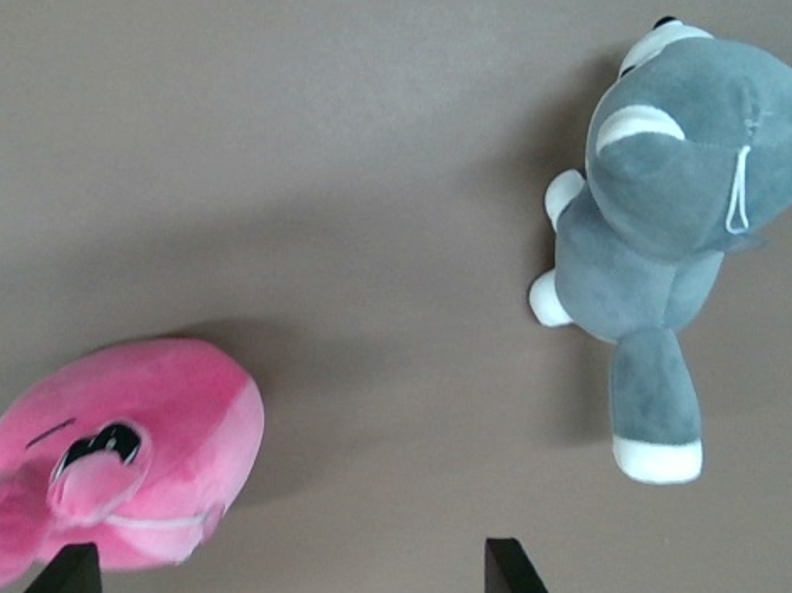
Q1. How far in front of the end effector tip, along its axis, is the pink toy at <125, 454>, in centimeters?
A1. 16.1 cm

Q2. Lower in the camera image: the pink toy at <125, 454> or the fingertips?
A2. the fingertips

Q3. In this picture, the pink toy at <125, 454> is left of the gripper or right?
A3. left

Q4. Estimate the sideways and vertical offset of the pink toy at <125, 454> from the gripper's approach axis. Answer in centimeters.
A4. 9.4 cm left; 2.9 cm down

